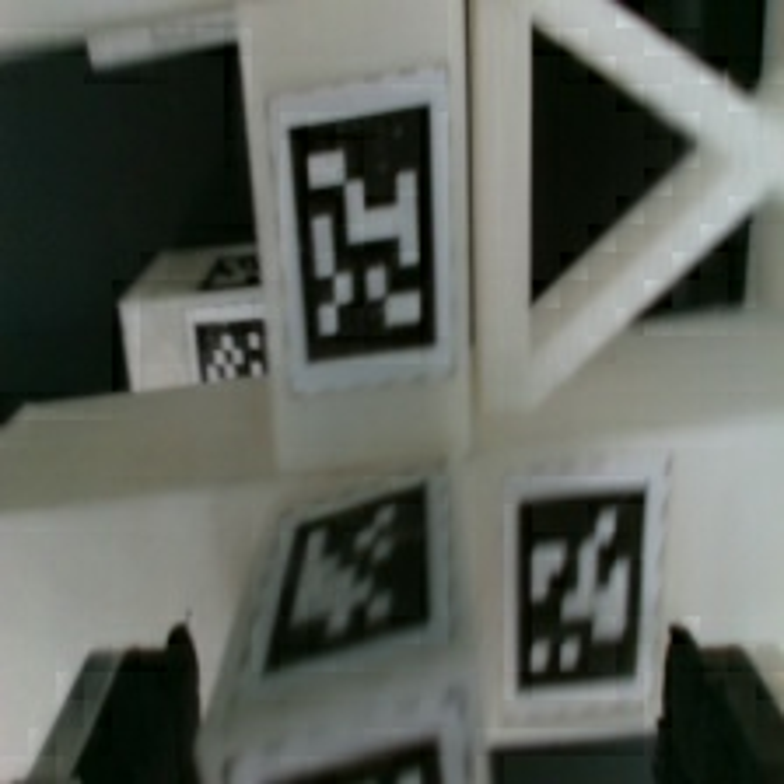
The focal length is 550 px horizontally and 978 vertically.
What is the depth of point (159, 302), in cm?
15.7
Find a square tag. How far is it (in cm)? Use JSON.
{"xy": [362, 180], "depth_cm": 7.7}
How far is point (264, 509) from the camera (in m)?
0.088
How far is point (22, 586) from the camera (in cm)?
9.2
